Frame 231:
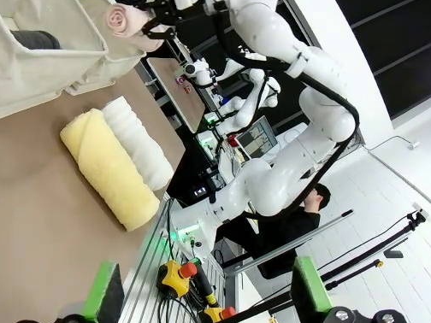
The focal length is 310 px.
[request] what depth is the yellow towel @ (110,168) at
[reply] 19.1 inches.
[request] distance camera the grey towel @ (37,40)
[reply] 16.1 inches.
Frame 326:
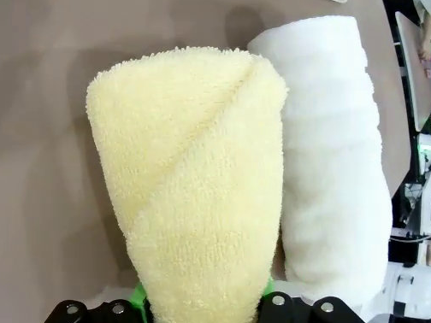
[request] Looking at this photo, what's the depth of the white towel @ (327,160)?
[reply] 7.2 inches.
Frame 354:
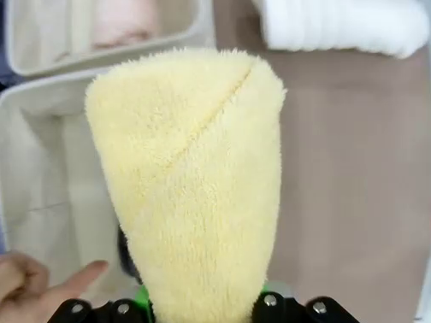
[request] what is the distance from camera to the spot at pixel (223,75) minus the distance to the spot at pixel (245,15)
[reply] -11.2 inches.
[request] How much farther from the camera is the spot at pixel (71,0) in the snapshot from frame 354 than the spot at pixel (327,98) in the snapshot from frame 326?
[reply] 8.0 inches.
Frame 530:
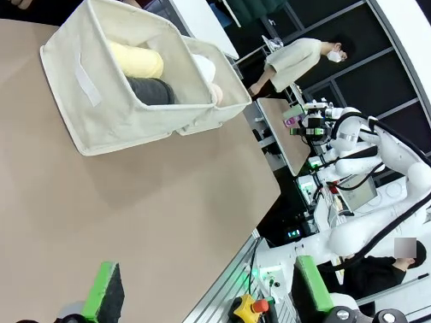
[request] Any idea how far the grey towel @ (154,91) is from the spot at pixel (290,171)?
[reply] 65.4 inches.
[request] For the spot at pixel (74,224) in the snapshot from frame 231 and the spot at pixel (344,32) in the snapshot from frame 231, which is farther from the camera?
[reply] The spot at pixel (344,32) in the snapshot from frame 231.
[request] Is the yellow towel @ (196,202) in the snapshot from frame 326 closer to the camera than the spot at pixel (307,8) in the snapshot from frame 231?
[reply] Yep.
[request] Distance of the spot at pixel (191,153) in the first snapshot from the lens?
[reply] 83.2 inches.
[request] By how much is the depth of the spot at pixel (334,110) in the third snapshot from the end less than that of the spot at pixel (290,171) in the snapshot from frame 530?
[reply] 75.3 inches.
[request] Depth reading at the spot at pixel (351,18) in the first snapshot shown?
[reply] 164.6 inches.
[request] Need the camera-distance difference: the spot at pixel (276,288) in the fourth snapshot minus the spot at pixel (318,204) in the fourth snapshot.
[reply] -51.8 inches.
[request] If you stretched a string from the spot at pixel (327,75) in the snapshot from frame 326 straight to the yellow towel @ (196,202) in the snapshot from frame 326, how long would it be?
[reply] 4.9 inches.
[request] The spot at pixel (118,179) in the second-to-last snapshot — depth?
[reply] 3.8 inches.
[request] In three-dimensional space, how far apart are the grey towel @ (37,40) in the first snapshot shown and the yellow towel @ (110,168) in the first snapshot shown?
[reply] 9.6 inches.
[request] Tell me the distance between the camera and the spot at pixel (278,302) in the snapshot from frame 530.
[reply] 42.3 inches.
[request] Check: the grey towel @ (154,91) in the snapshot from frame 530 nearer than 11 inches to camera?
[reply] Nope.
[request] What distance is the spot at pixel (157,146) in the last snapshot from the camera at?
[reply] 25.1 inches.
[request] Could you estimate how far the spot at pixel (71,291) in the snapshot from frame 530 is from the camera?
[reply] 13.2 inches.
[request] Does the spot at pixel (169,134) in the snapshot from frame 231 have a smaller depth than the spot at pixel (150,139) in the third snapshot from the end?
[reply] Nope.
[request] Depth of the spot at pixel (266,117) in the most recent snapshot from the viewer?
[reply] 81.0 inches.
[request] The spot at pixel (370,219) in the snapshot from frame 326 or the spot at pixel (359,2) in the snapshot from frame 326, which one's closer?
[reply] The spot at pixel (370,219) in the snapshot from frame 326.
